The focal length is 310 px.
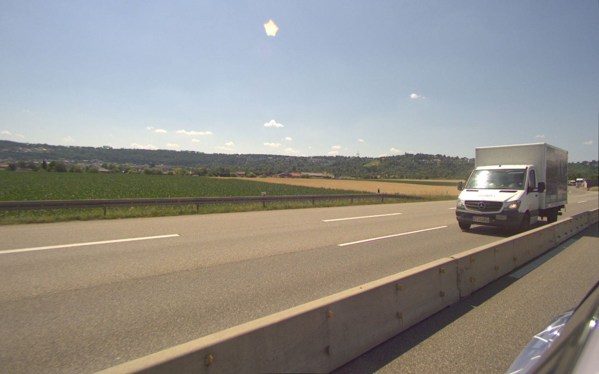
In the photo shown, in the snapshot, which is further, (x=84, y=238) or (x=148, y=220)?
(x=148, y=220)

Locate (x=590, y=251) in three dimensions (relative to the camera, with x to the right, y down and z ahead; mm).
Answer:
(6795, 1509, 7131)

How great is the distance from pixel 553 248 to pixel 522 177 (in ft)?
14.0

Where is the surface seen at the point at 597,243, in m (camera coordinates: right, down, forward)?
(7.88, 1.51, 8.07)

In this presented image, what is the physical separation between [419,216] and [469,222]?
3870mm

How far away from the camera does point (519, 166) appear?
10501 millimetres

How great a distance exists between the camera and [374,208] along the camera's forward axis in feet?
61.4

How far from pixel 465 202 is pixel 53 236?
12576 millimetres

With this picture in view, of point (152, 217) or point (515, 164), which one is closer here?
point (515, 164)

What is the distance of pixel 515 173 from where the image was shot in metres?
11.4

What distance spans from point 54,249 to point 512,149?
47.3 ft

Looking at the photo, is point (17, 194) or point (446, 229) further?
point (17, 194)

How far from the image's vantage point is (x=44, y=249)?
6.70 meters

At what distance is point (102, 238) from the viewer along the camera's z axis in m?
8.12

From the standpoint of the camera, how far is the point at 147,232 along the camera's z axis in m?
9.10

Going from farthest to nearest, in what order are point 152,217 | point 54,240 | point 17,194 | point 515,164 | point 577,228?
point 17,194 > point 152,217 > point 515,164 > point 577,228 > point 54,240

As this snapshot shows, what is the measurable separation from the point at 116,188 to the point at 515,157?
153 feet

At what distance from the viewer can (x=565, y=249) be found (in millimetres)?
7314

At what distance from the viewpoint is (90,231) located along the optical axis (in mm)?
9301

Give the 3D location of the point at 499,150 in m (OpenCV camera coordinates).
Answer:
(7.80, -1.23, 11.84)

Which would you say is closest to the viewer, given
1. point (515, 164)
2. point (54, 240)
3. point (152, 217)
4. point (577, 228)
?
point (54, 240)

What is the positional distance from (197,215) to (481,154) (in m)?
12.3

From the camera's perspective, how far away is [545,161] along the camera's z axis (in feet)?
35.3
